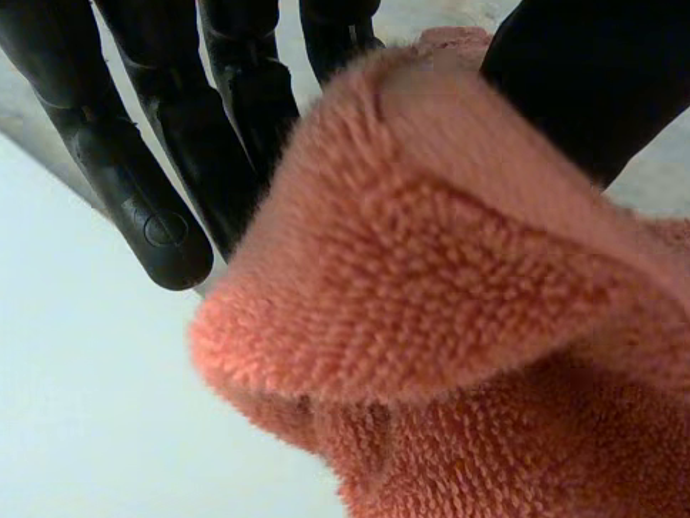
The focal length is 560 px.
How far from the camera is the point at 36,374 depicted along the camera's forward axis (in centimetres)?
40.3

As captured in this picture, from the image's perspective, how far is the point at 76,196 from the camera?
18.33 inches

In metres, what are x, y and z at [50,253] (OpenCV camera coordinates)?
(-0.237, -0.005, 0.439)

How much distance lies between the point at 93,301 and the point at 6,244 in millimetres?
83

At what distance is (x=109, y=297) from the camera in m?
0.44

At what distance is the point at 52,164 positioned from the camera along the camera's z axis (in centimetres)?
47.1

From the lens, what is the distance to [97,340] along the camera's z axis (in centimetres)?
42.4

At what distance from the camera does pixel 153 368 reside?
1.401 ft

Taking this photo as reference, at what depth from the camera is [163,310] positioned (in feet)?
1.46

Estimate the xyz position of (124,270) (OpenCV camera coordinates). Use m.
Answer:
(-0.180, 0.009, 0.450)

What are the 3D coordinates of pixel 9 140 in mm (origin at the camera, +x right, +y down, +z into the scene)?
(-291, -103, 474)

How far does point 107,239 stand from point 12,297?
8.5cm

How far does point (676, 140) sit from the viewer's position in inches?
15.42

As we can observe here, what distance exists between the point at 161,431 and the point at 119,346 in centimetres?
7.4

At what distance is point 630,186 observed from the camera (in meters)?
0.41
